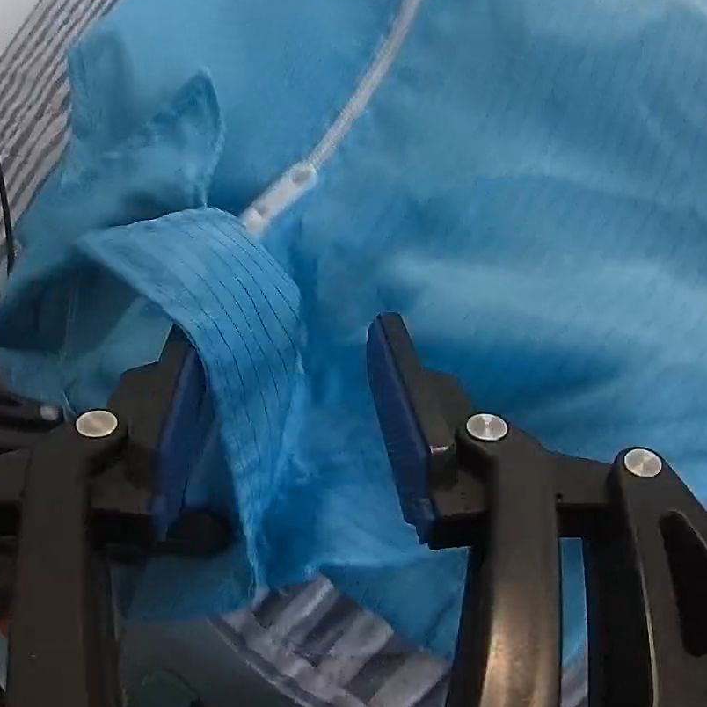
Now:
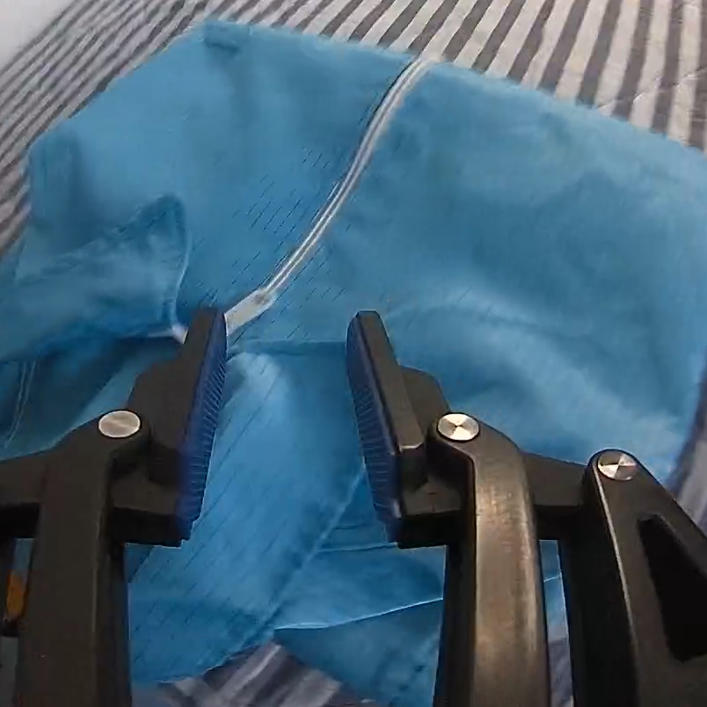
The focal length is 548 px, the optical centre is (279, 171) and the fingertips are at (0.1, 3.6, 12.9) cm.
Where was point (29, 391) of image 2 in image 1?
[76, 309]
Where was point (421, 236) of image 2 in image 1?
[483, 89]
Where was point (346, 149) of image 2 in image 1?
out of view
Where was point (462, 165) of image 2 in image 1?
[524, 6]
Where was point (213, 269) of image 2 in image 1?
[252, 145]
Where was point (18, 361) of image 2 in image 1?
[62, 277]
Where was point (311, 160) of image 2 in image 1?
[354, 16]
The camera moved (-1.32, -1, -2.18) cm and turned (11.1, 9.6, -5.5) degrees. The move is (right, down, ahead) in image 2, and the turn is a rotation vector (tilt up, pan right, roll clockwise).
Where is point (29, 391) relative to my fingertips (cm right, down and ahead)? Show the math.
Same point in image 1: (76, 309)
Lens distortion: too large to triangulate
Depth by eye ≈ 17.7 cm
Right of the camera ≈ -9.3 cm
Down from the camera ≈ 8.2 cm
Offset = (right, down, depth) − fingertips = (-9.3, 8.2, 17.7) − (0.1, 3.6, 12.9) = (-9.4, 4.6, 4.8) cm
Between the fingers? no
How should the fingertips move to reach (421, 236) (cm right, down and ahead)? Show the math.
Same point in image 1: (483, 89)
Lens distortion: too large to triangulate
Depth by eye ≈ 18.0 cm
Right of the camera ≈ 4.8 cm
Down from the camera ≈ 2.2 cm
Offset = (right, down, depth) − fingertips = (4.8, 2.2, 18.0) − (0.1, 3.6, 12.9) = (4.7, -1.4, 5.1) cm
Between the fingers? no
